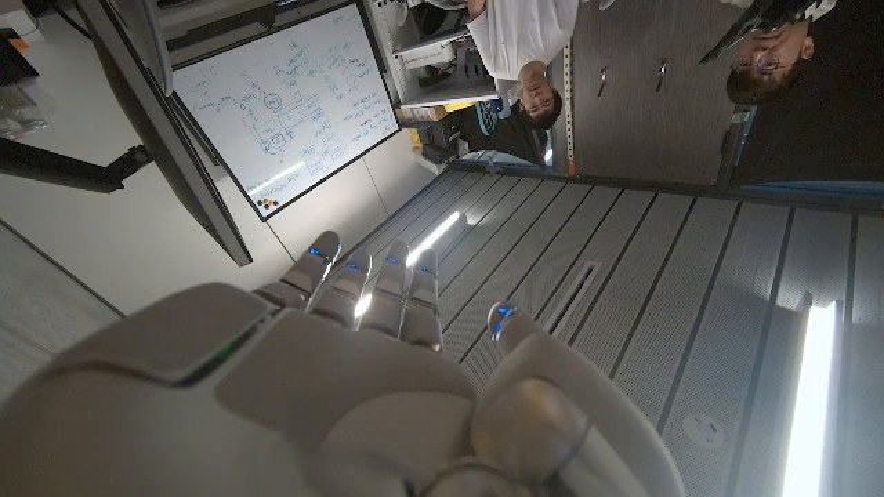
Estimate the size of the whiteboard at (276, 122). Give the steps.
True span ≈ 109.8 cm
Edges: (211, 148), (384, 82)
Span in the image = √((384 − 211)² + (148 − 82)²) = 185 px
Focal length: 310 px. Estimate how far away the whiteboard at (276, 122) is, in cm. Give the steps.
Distance from the camera = focal length × true span / span in the image = 310 × 109.8 / 185 = 184.0 cm
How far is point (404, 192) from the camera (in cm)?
267.2
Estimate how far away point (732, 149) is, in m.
1.533
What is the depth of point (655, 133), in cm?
172.7
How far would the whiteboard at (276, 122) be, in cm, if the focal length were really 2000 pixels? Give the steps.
Distance from the camera = focal length × true span / span in the image = 2000 × 109.8 / 185 = 1187.0 cm
